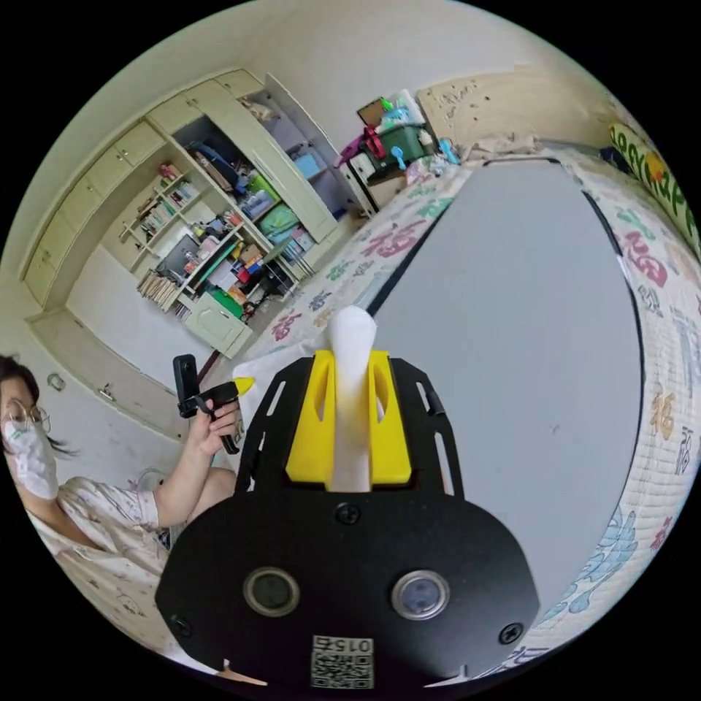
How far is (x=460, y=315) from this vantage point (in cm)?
59.9

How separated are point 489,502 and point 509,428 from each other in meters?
0.16

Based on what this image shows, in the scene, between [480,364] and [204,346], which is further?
[204,346]

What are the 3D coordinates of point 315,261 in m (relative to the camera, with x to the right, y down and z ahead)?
(-0.800, -2.205, 4.430)

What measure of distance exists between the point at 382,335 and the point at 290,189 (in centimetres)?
463.0

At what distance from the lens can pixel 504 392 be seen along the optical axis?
1.309 ft

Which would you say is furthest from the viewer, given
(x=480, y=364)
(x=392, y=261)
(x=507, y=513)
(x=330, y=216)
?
(x=330, y=216)

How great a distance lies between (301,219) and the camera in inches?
152.30

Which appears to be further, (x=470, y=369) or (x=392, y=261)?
(x=392, y=261)

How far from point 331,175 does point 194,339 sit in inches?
212.61

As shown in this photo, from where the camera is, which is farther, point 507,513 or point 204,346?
point 204,346

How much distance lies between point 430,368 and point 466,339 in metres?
0.14

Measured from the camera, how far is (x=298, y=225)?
4.07m

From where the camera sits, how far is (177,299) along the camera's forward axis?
309.5 centimetres

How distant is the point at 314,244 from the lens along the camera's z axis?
173.35 inches

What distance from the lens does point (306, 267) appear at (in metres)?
4.22

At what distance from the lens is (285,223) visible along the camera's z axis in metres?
3.80

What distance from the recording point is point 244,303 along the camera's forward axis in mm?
4464

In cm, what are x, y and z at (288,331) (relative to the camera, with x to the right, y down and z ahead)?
(-38.7, -16.0, 123.8)

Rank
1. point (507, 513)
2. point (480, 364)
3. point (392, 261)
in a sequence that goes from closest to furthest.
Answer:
1. point (507, 513)
2. point (480, 364)
3. point (392, 261)

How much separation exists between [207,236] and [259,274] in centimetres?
143.3

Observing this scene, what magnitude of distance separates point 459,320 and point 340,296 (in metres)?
0.70

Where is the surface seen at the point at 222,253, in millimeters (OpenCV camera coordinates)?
(-2620, -2119, 3436)
